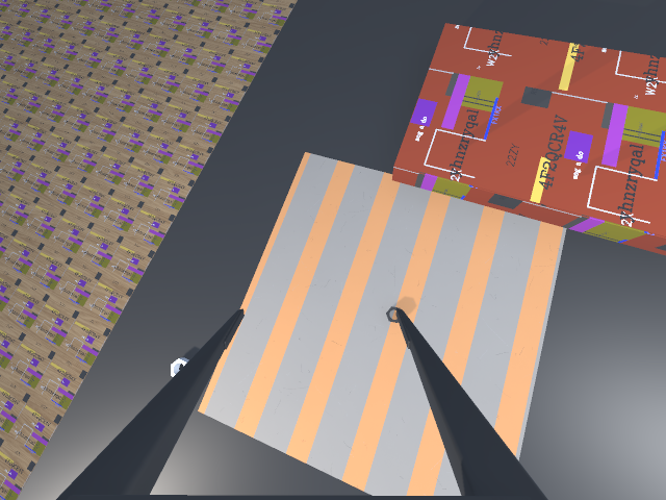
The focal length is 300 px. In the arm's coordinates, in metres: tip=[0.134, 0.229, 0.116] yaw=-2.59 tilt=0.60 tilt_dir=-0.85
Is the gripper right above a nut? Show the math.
Nut: at (388, 315)
Spot straight below the gripper: (337, 317)
Offset right in the picture ~ 0.045 m
Offset up in the picture ~ 0.001 m
Picture right, in the arm's axes = (cos(yaw), sin(yaw)) = (cos(-2.59), sin(-2.59)) = (-0.852, -0.524)
Picture up, in the arm's axes = (-sin(yaw), cos(yaw)) = (0.524, -0.852)
Move = offset right * picture right + offset up * picture up = 0.045 * (-0.852, -0.524) + 0.001 * (0.524, -0.852) = (-0.038, -0.024) m
Goal = tip + move = (0.134, 0.229) + (-0.038, -0.024) = (0.096, 0.205) m
Length of the move = sqrt((-0.038)**2 + (-0.024)**2) = 0.045 m
Lined up (within 0.02 m)? 0.045 >= 0.02, so no
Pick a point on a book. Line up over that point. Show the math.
Book: at (544, 133)
Spot straight below the gripper: (337, 317)
Offset right in the picture ~ 0.187 m
Offset up in the picture ~ 0.154 m
Picture right, in the arm's axes = (cos(yaw), sin(yaw)) = (cos(-2.59), sin(-2.59)) = (-0.852, -0.524)
Picture up, in the arm's axes = (-sin(yaw), cos(yaw)) = (0.524, -0.852)
Move = offset right * picture right + offset up * picture up = 0.187 * (-0.852, -0.524) + 0.154 * (0.524, -0.852) = (-0.079, -0.229) m
Goal = tip + move = (0.134, 0.229) + (-0.079, -0.229) = (0.055, 0.000) m
Length of the move = sqrt((-0.079)**2 + (-0.229)**2) = 0.242 m
Lined up before moving (within 0.02 m)? 0.242 >= 0.02, so no
